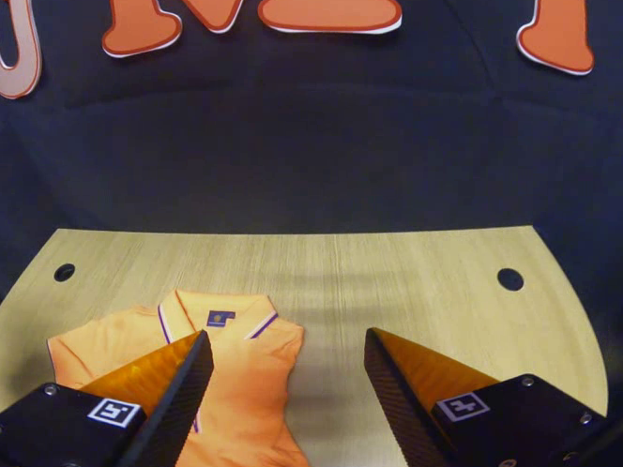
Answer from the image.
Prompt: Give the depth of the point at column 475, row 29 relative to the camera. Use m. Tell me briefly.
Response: 0.231 metres, roughly.

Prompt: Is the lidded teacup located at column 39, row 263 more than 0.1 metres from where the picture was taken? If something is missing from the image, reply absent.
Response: absent

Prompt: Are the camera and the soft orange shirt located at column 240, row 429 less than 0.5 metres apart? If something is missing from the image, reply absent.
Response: yes

